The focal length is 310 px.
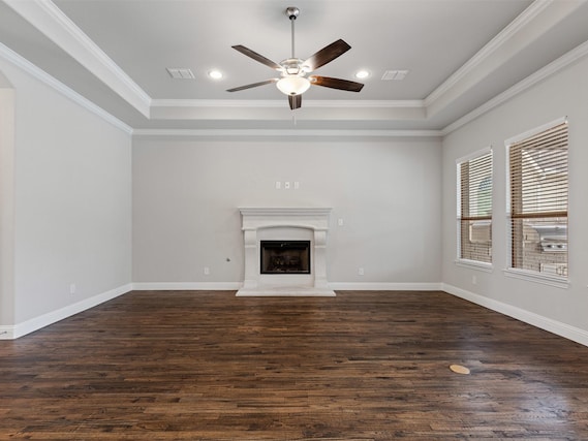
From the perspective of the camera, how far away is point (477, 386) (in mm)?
2235

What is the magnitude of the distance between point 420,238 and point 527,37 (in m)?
3.35

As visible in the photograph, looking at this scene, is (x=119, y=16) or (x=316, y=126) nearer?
(x=119, y=16)

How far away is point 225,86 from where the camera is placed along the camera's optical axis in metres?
4.27

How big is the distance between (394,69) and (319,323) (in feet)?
10.7

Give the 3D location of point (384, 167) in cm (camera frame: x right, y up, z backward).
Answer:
(163, 95, -563)

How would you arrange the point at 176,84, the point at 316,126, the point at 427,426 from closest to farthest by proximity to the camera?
the point at 427,426, the point at 176,84, the point at 316,126

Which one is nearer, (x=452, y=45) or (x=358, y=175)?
(x=452, y=45)

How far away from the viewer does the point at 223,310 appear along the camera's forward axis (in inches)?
164

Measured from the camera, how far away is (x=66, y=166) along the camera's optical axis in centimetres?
376

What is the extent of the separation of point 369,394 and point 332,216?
3.70 metres

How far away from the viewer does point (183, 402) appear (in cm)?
196

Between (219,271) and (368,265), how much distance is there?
105 inches

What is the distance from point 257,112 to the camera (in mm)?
4877

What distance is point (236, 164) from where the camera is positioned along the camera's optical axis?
5.51 m

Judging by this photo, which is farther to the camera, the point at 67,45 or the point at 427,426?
the point at 67,45

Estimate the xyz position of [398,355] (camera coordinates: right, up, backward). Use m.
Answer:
(0.91, -1.19, -2.74)

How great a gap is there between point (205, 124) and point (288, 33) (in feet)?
8.04

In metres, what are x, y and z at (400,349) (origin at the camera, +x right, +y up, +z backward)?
(0.98, -1.19, -2.89)

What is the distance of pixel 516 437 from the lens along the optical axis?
67.7 inches

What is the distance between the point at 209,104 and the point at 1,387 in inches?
162

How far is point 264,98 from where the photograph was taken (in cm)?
472

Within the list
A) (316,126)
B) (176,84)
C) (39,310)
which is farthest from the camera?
(316,126)
